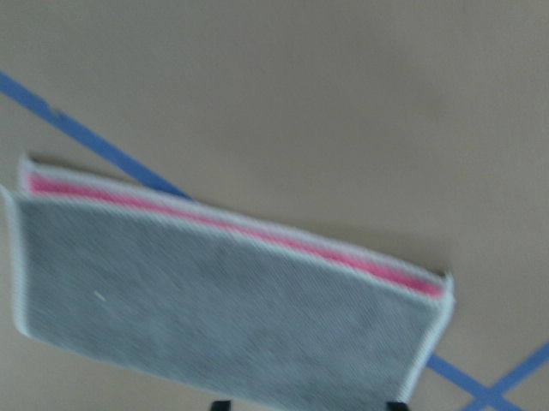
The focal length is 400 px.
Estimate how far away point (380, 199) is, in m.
0.198
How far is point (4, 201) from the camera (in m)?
0.227
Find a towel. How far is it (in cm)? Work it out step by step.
Position in the image: (223, 308)
Endpoints: (11, 244), (428, 358)
Size in pixels = √((428 − 11)² + (358 − 244)²) = 432 px
Real size ≈ 25.5 cm
Depth = focal length × real size / size in pixels = 400 × 25.5 / 432 = 23.6 cm
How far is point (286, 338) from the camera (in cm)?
23.2
